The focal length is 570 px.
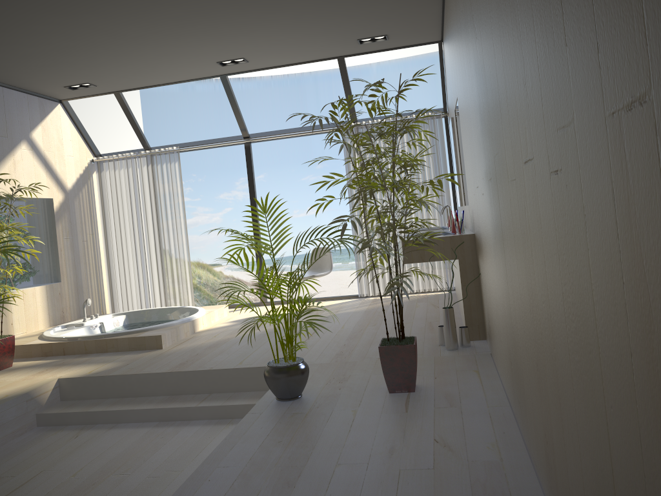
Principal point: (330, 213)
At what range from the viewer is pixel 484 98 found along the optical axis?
2496 mm

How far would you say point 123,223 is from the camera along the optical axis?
7.39 metres

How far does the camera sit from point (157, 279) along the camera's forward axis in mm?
7320

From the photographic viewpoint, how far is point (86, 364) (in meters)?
4.73

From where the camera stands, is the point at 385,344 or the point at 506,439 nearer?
the point at 506,439

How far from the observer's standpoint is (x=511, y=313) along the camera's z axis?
2.33 m

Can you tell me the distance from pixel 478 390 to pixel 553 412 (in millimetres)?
1531

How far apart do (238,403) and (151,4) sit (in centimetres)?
301

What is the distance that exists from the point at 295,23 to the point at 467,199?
7.10 feet

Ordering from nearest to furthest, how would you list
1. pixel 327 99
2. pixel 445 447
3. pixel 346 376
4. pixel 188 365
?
pixel 445 447, pixel 346 376, pixel 188 365, pixel 327 99

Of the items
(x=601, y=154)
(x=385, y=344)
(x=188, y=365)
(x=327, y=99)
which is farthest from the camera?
(x=327, y=99)

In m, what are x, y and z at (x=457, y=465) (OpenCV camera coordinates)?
(0.49, 0.96, 2.18)

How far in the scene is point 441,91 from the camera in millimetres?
16619

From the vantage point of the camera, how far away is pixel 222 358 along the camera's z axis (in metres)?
4.42

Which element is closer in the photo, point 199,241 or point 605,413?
point 605,413

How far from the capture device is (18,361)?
16.9 feet

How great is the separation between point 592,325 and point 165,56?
5.36 metres

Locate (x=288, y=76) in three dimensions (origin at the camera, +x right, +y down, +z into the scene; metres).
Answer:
(-1.27, -4.18, 17.43)

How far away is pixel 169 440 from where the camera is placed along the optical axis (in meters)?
3.52

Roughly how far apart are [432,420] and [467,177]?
7.09 feet

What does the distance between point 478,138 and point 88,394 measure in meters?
3.38

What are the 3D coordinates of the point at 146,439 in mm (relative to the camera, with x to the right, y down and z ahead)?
(-1153, 1412, 3574)
